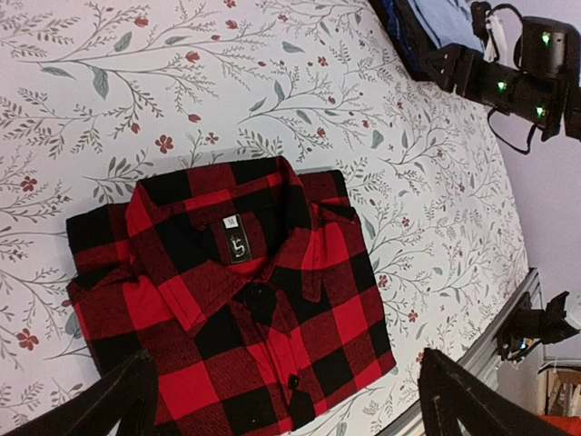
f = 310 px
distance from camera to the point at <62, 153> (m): 0.212
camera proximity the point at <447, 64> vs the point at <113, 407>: point at <113, 407>
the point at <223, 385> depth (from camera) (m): 0.205
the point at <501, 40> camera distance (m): 0.298
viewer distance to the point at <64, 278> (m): 0.198
